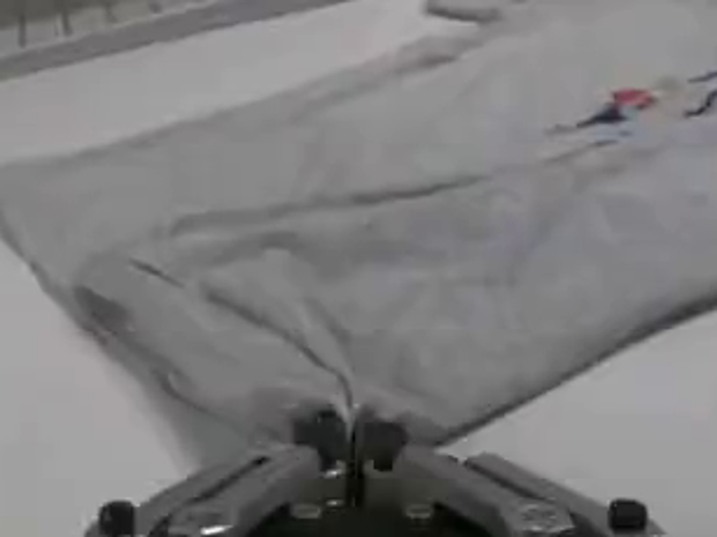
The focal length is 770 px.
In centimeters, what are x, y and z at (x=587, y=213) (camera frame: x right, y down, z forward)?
(9.1, -2.2, 31.6)

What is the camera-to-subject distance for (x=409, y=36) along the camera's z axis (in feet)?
1.87

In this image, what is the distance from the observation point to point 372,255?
29.0cm

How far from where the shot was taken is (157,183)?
15.60 inches

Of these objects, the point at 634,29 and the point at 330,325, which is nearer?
the point at 330,325

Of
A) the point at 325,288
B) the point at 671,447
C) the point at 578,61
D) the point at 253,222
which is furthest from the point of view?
the point at 578,61

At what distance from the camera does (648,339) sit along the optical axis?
27.0cm

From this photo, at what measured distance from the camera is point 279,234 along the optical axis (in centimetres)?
30.5

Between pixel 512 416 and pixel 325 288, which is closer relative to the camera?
pixel 512 416

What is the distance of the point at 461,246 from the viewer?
28.8 cm

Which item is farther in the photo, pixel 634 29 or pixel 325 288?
pixel 634 29

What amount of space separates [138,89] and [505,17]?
0.27m

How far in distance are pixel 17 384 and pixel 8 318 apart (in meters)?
0.05

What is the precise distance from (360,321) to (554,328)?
62 mm

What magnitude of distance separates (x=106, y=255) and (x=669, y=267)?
23.0 centimetres

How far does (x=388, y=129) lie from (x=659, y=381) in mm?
214

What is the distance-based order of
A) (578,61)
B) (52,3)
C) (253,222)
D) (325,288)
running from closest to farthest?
(325,288) → (253,222) → (578,61) → (52,3)

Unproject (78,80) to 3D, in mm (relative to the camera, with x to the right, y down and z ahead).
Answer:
(-219, -147, 582)

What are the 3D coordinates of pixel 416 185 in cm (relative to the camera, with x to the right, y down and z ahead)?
(2.6, -3.8, 35.7)

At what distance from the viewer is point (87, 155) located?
1.425ft

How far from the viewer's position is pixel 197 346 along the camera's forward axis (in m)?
0.26

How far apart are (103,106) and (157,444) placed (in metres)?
0.35

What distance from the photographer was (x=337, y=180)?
0.38m
